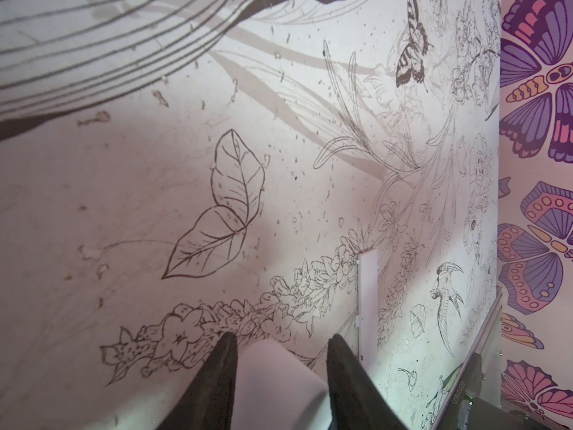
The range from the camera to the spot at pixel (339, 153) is 16 centimeters.
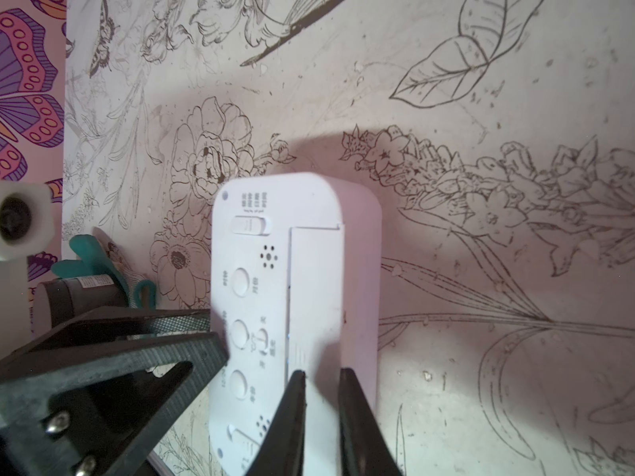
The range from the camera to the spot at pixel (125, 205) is 30 centimeters.
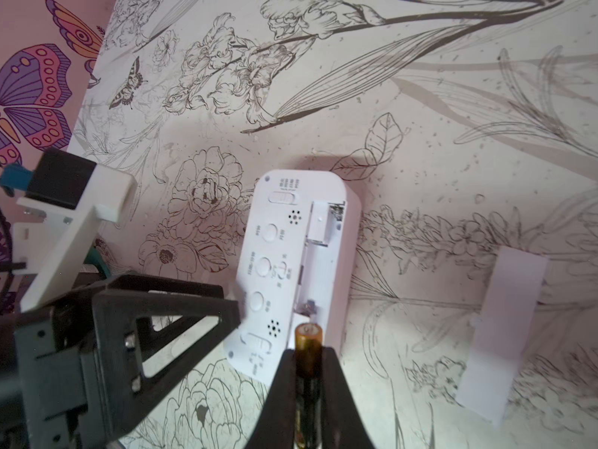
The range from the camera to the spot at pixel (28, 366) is 12 centimeters.
